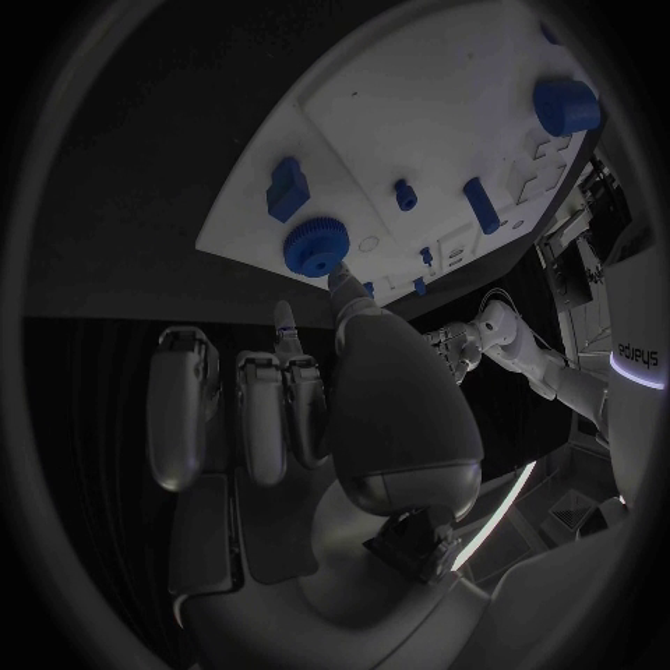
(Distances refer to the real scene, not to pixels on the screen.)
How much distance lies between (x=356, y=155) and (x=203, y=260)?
14.5 centimetres

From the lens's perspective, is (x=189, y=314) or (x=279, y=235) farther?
(x=189, y=314)

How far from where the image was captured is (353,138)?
7.7cm

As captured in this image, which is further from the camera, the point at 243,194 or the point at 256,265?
the point at 256,265

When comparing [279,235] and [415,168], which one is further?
[279,235]

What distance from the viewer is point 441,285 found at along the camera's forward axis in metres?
0.42

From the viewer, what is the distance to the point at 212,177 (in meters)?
0.09

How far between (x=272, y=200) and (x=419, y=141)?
0.09 m

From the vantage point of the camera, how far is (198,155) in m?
0.07

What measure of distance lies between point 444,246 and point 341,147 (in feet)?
0.67

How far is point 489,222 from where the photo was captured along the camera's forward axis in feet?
0.34

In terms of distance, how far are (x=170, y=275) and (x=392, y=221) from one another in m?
0.21

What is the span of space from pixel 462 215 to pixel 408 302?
0.31 meters

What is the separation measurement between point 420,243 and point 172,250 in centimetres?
27.0

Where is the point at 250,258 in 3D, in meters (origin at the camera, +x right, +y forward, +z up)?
(-0.073, 0.159, 0.055)

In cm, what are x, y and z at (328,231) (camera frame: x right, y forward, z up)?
(-0.1, 13.7, 6.4)

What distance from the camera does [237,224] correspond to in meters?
0.12

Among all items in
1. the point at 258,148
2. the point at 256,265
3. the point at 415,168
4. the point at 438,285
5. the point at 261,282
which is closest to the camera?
the point at 258,148

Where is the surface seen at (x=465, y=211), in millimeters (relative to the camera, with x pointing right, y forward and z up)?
(157, 166, 113)

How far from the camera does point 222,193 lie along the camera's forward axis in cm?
9.3

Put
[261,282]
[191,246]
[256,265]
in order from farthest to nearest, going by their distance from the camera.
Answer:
1. [261,282]
2. [256,265]
3. [191,246]

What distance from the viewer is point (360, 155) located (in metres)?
0.09

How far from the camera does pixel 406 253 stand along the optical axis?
0.23 meters
